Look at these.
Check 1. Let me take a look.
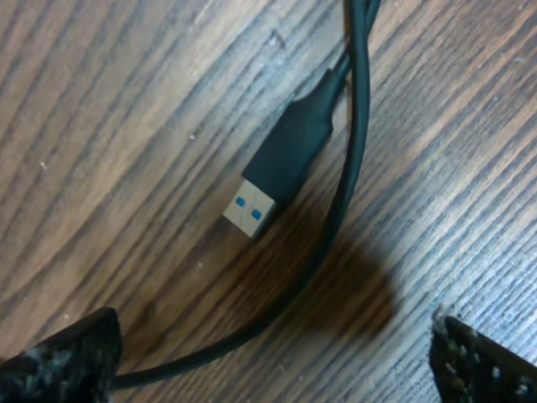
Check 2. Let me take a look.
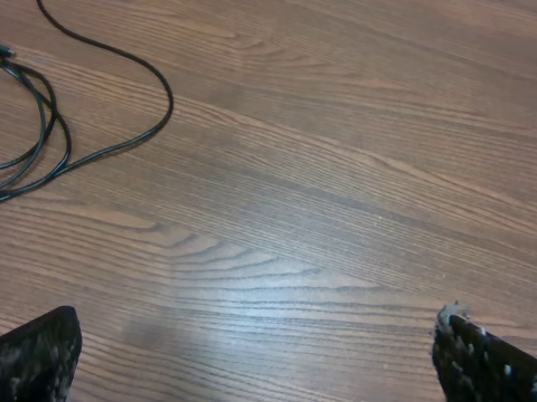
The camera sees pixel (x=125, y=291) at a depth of 35.6 centimeters.
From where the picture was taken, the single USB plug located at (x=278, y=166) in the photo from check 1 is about 10.7 centimeters away.
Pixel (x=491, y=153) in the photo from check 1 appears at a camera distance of 10.3 centimeters.
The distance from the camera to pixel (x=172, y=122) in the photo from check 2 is 42.8 centimeters.
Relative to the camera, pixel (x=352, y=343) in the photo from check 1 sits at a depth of 11.3 centimeters.
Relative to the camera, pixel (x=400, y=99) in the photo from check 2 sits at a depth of 50.4 centimeters.
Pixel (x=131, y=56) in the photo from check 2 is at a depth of 44.8 centimeters.
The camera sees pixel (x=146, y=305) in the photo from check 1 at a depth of 11.7 centimeters.
